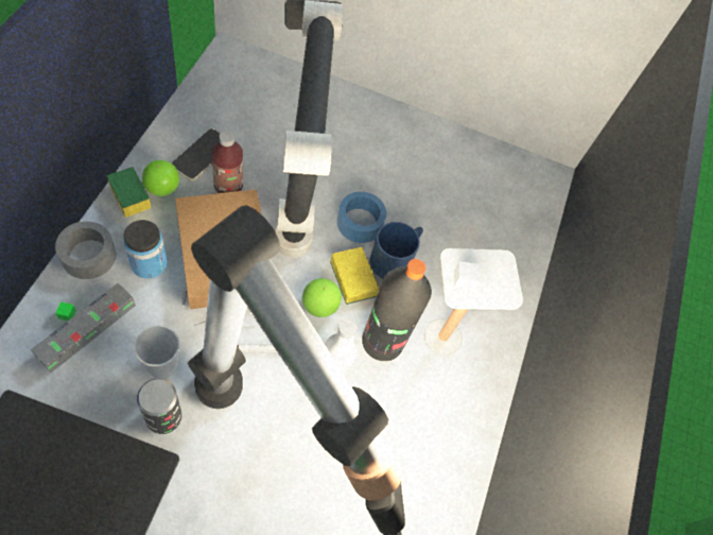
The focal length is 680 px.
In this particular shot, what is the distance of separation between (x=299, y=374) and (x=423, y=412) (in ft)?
1.866

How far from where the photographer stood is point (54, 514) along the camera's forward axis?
3.688ft

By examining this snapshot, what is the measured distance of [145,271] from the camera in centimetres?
133.7

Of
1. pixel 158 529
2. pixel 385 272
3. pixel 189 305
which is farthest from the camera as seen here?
pixel 385 272

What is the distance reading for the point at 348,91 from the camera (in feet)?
5.571

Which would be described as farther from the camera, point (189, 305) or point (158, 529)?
point (189, 305)

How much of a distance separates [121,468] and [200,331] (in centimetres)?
29.2

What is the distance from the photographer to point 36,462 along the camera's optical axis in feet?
3.800

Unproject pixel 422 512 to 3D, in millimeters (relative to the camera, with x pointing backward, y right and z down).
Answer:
(-1227, 119, 441)

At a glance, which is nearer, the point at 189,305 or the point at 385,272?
the point at 189,305

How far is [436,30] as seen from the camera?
1.497 meters

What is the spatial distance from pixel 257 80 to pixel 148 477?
0.975 m

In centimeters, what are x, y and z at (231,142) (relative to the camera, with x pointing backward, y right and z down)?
(-137.0, -25.3, -25.3)

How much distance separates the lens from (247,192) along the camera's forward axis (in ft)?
4.742

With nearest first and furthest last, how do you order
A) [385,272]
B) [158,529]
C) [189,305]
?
[158,529] < [189,305] < [385,272]

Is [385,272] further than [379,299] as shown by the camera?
Yes

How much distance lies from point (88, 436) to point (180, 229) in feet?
1.430

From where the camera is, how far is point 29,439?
117.5cm

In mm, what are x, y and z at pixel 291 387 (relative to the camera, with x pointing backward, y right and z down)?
(-1303, -126, 232)

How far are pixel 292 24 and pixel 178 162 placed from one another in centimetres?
39.5

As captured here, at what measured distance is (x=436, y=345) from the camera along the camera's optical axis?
4.539 feet

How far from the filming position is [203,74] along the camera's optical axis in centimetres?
165.7

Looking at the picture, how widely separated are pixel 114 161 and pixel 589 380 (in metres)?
1.363
